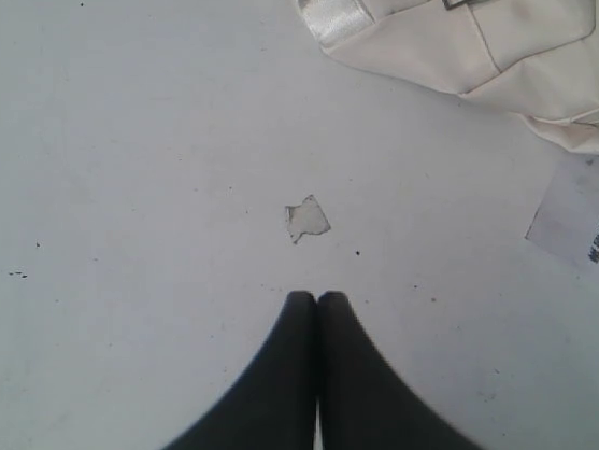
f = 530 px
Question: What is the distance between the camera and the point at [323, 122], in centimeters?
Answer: 30.0 cm

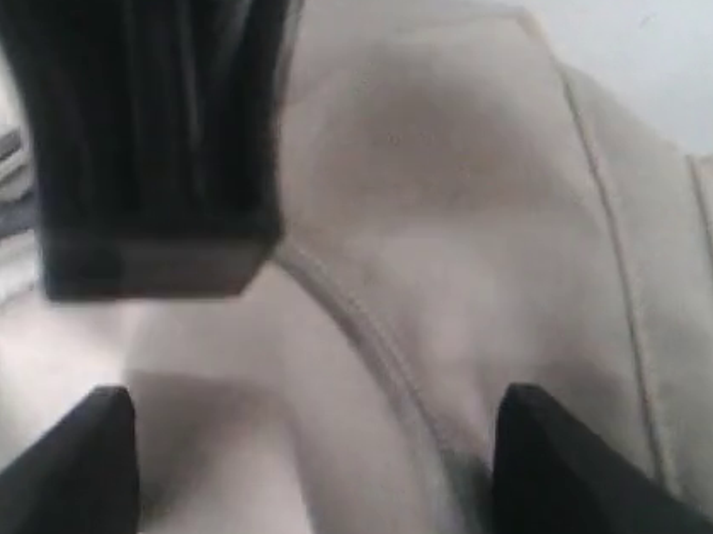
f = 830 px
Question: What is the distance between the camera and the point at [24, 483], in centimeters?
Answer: 8.7 cm

